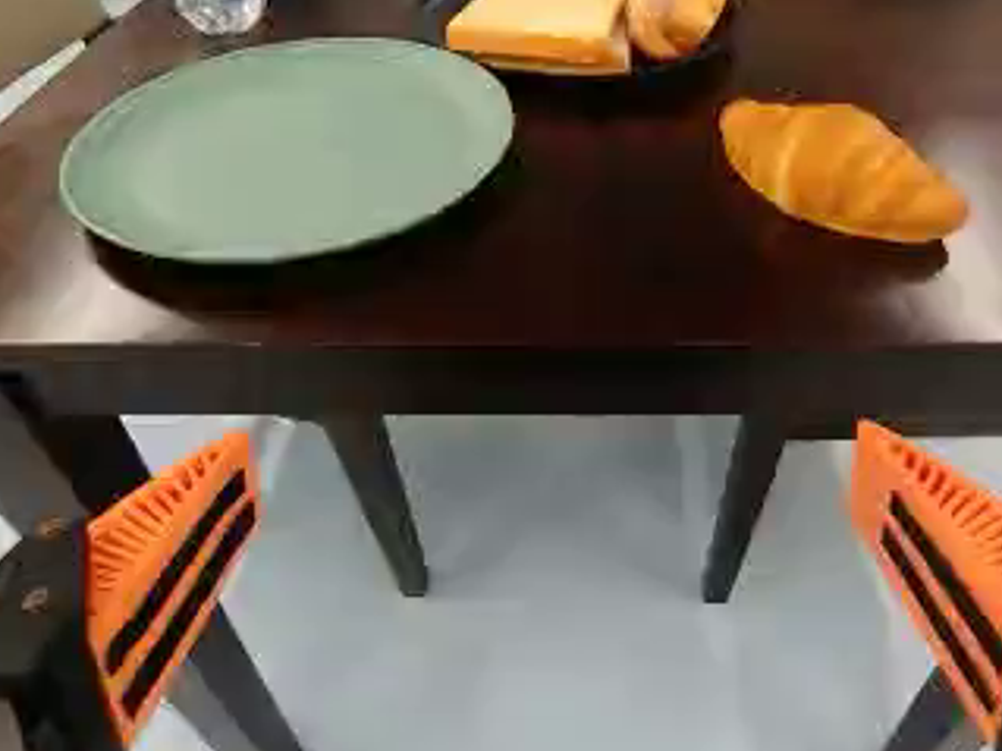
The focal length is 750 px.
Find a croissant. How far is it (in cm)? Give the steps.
Position in the image: (840, 168)
Opposite edges: (720, 138), (961, 198)
Span in pixels = sqrt((961 - 720)^2 + (198 - 138)^2) = 248 px
Real span ≈ 12.8 cm
Distance = focal length * real span / span in pixels = 750 * 12.8 / 248 = 38.7 cm
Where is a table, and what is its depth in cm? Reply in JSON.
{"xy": [623, 309], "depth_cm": 34.5}
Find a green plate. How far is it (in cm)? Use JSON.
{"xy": [293, 149], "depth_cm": 44.4}
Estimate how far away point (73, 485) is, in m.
0.42
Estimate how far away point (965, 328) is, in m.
0.33
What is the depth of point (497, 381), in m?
0.34
